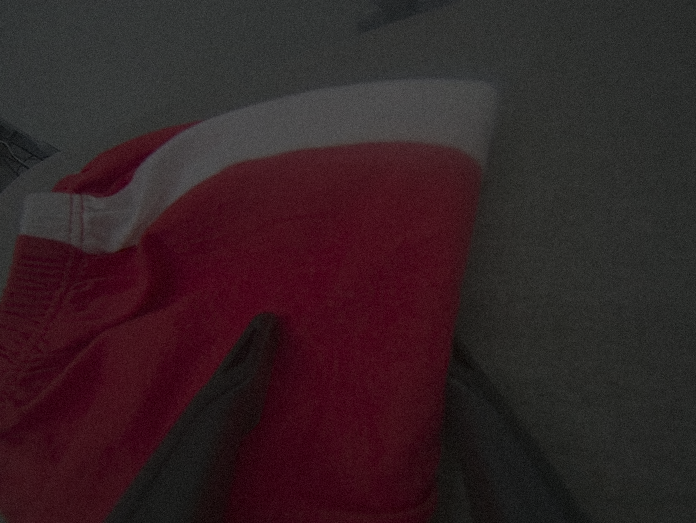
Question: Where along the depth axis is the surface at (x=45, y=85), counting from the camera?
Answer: About 69.2 centimeters from the camera.

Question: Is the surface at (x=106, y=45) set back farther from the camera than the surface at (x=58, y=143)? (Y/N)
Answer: N

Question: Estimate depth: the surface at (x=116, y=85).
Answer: Estimated at 65.6 centimeters.

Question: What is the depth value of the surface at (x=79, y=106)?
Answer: About 73.3 centimeters.

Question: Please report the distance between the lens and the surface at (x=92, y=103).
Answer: It's about 72.0 centimeters away.

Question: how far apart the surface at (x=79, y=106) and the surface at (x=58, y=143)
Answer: Looks like 21.2 centimeters.

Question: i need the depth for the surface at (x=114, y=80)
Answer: It's roughly 64.6 centimeters from the lens.

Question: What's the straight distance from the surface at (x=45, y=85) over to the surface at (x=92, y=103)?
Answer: Estimated: 8.7 centimeters.

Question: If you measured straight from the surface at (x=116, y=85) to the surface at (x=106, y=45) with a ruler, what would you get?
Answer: The distance is about 9.1 centimeters.

